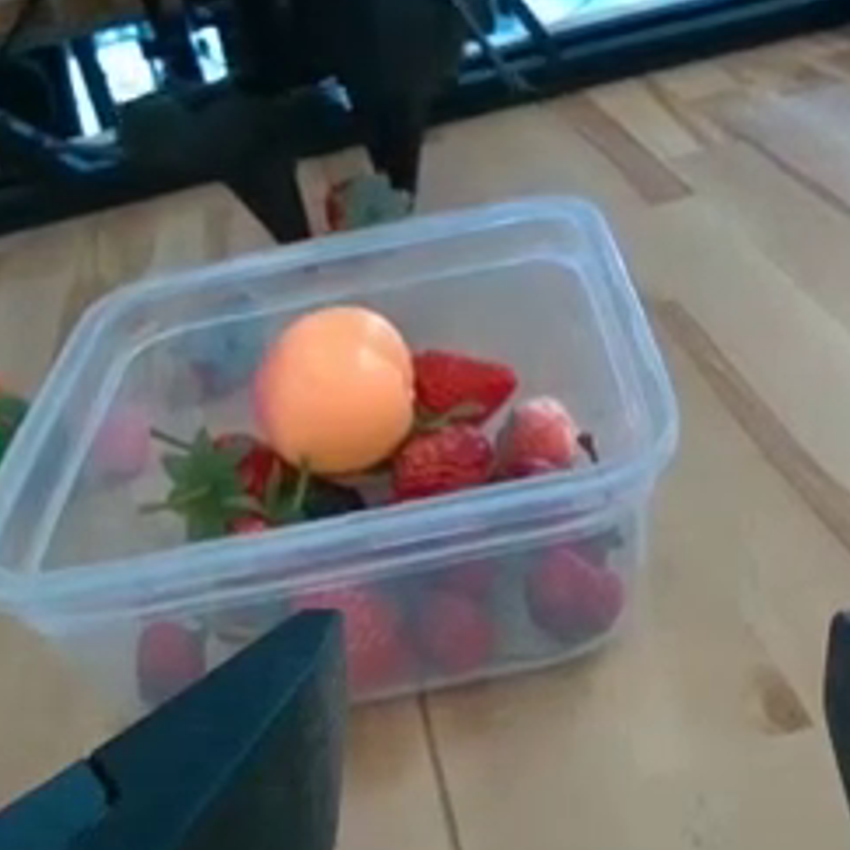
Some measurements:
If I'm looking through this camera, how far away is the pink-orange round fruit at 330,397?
29.8 cm
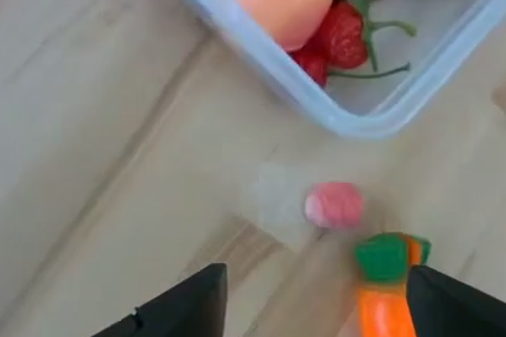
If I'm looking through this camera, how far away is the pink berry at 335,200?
20.9 cm
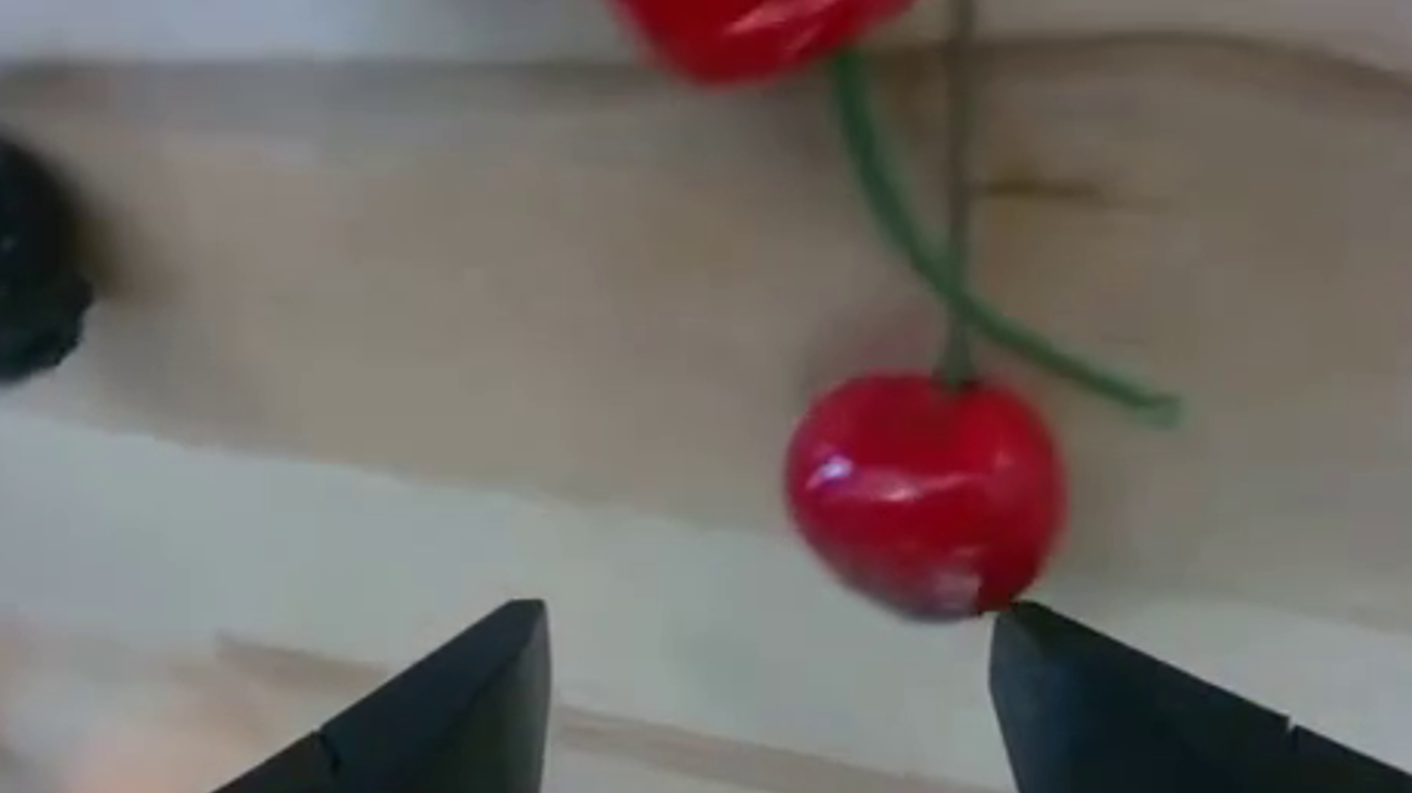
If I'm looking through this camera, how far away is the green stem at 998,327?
9.0 cm
